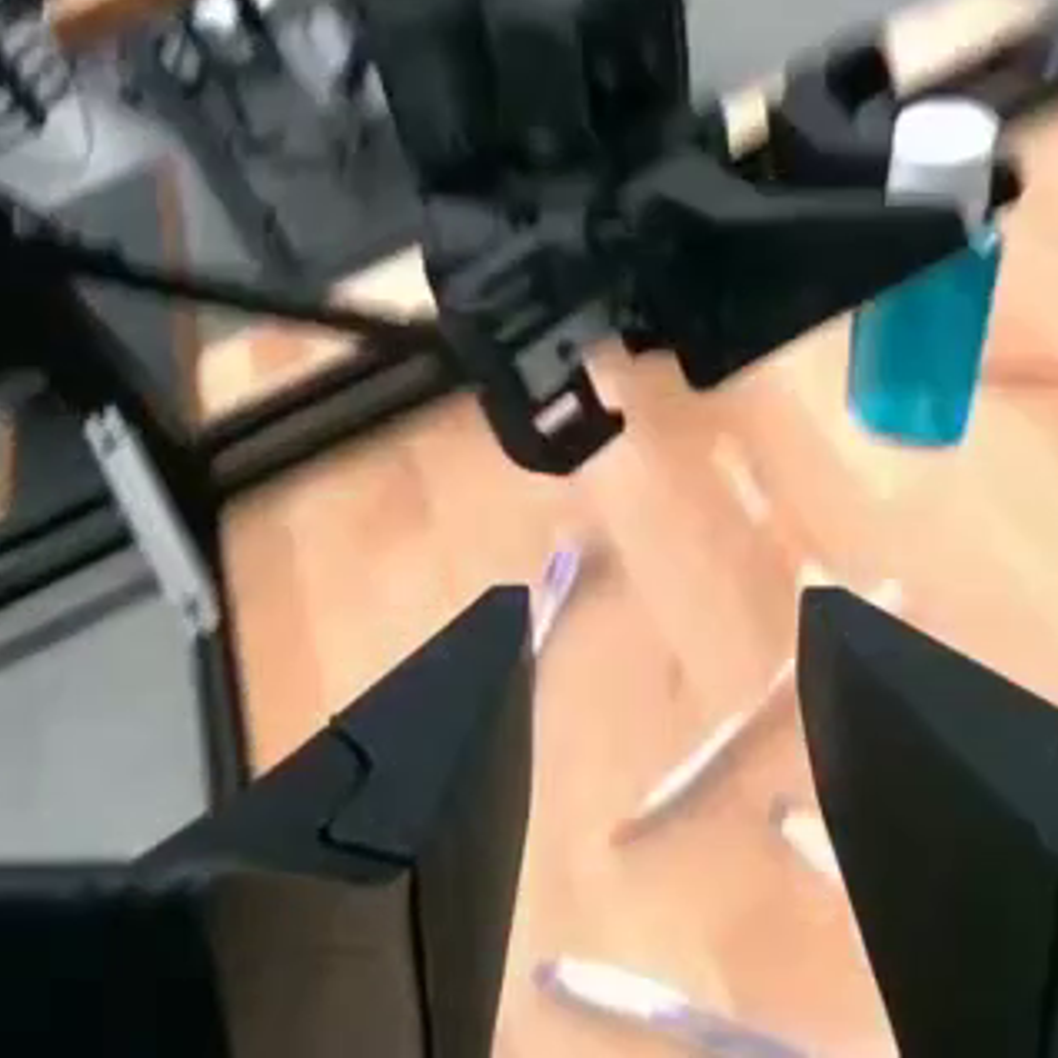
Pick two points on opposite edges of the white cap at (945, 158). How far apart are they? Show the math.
Actual size ≈ 2.3 cm
Endpoints: (893, 150), (992, 165)
Size in the image = √((992 - 893)² + (165 - 150)²) = 100 px
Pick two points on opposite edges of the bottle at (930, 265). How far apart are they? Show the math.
Actual size ≈ 8.7 cm
Endpoints: (899, 441), (961, 100)
Size in the image = √((961 - 899)² + (441 - 100)²) = 347 px
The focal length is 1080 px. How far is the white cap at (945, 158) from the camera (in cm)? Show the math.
Distance = focal length × actual size / size in the image = 1080 × 2.3 / 100 = 24.8 cm
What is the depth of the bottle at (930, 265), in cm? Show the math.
Distance = focal length × actual size / size in the image = 1080 × 8.7 / 347 = 27.1 cm
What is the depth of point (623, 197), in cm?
28.8
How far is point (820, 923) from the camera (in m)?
0.456
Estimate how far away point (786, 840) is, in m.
0.483
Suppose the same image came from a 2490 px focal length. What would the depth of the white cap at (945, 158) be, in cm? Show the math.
Distance = focal length × actual size / size in the image = 2490 × 2.3 / 100 = 57.3 cm
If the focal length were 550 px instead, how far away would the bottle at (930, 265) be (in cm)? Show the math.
Distance = focal length × actual size / size in the image = 550 × 8.7 / 347 = 13.8 cm
